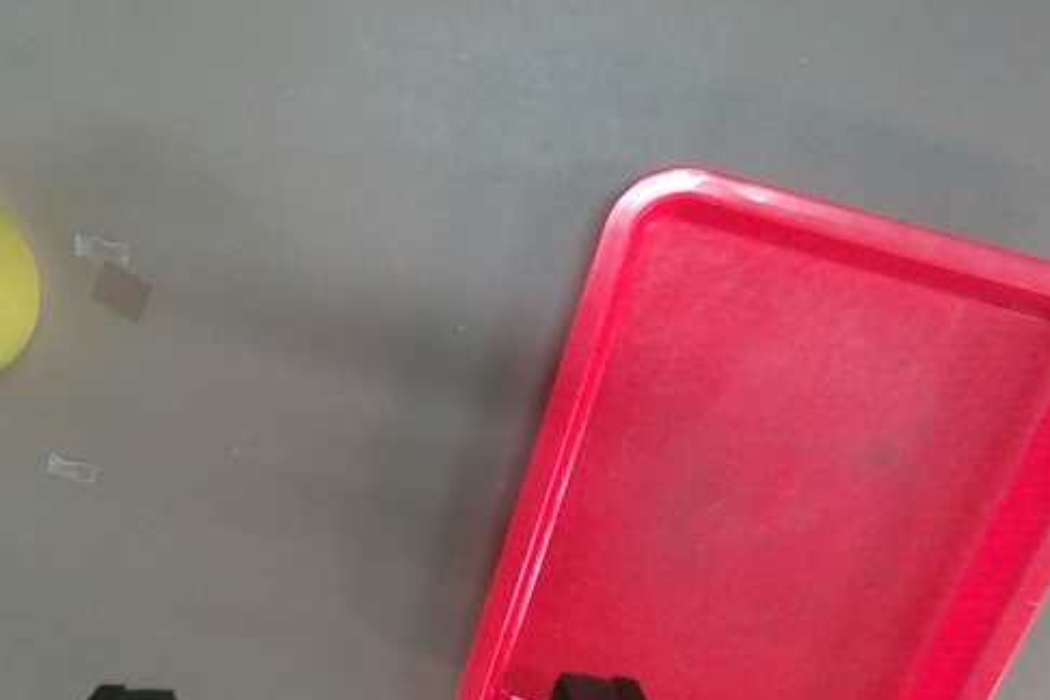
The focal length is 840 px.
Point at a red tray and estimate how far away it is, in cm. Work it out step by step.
Position in the image: (815, 474)
Endpoints: (539, 442), (1047, 589)
Size in pixels = √((1047 - 539)² + (589 - 442)²) = 529 px
Physical size ≈ 26.3 cm
Distance from the camera = focal length · physical size / size in pixels = 840 · 26.3 / 529 = 41.8 cm
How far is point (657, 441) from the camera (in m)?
0.44
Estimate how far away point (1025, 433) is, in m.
0.42
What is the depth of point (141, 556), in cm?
50.2
